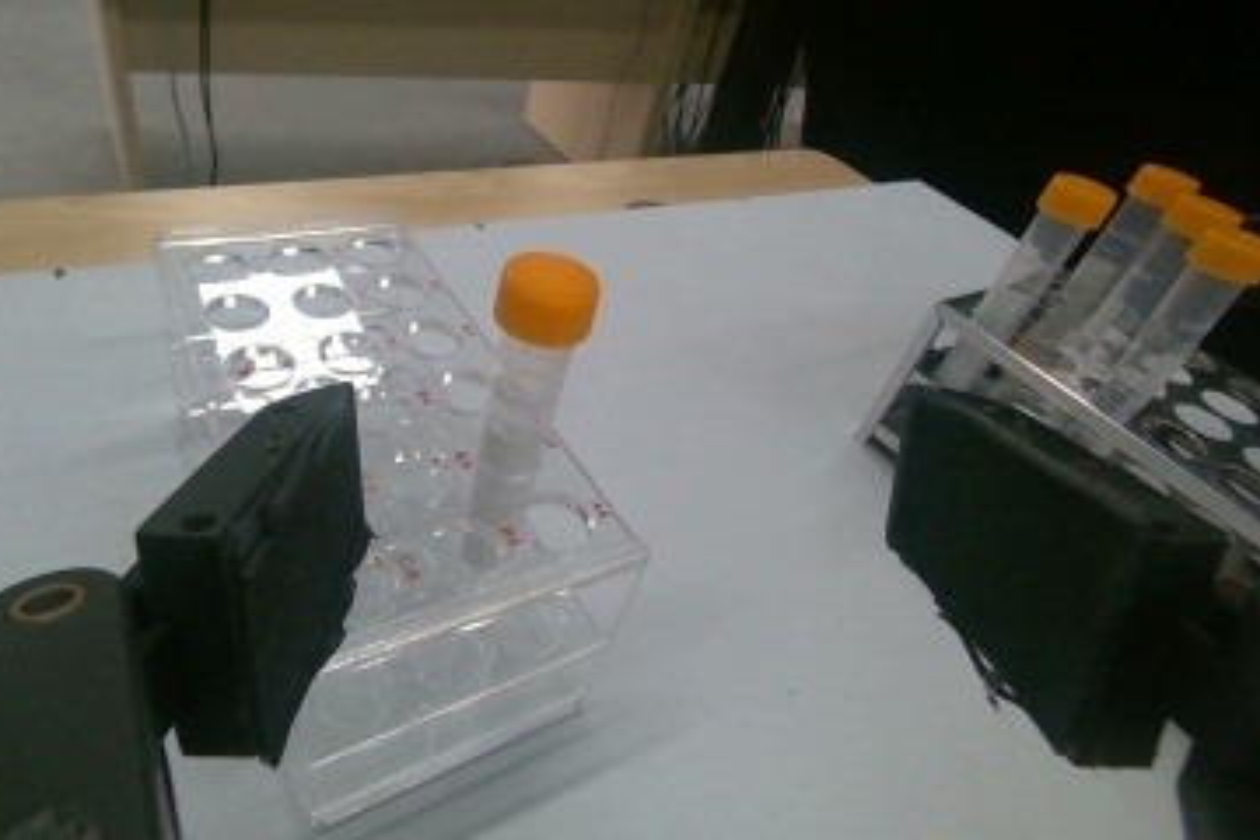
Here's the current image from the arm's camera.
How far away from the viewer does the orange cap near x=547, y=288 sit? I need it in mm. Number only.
154

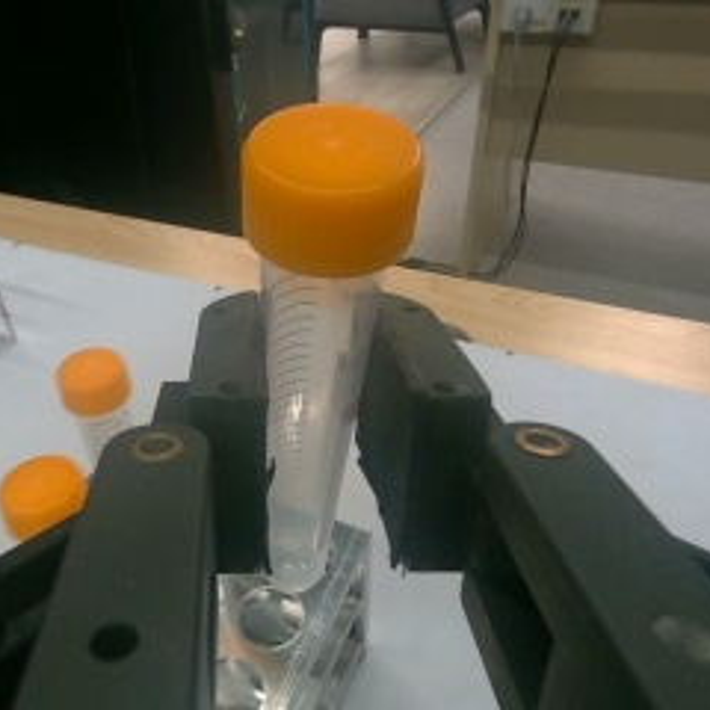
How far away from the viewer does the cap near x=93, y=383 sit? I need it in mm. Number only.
189

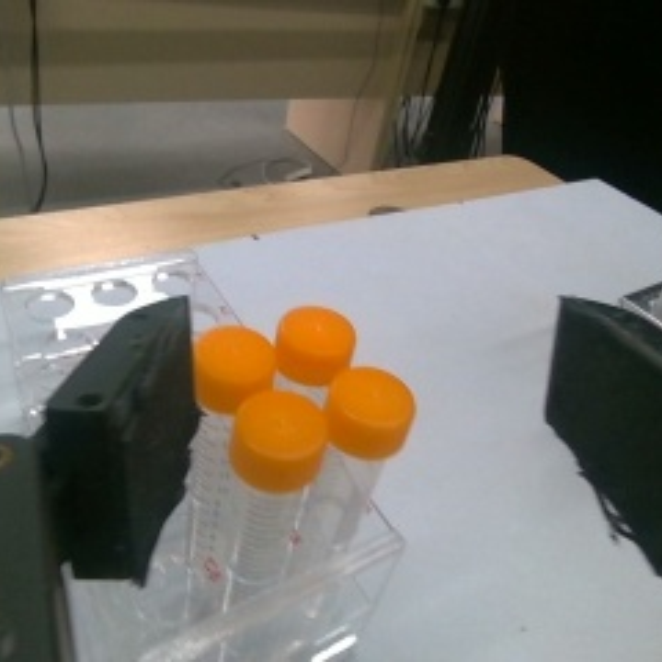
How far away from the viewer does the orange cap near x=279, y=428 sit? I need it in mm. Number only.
127

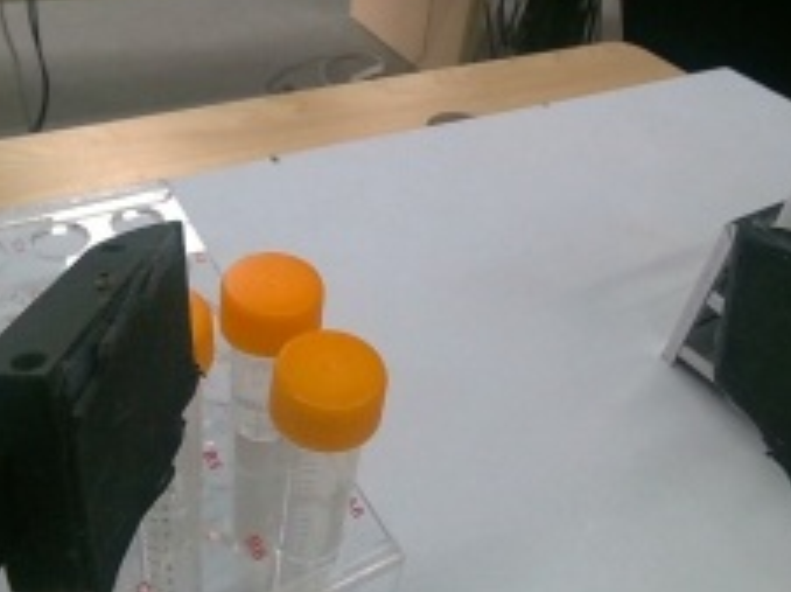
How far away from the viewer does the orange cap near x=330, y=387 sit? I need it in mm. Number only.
134

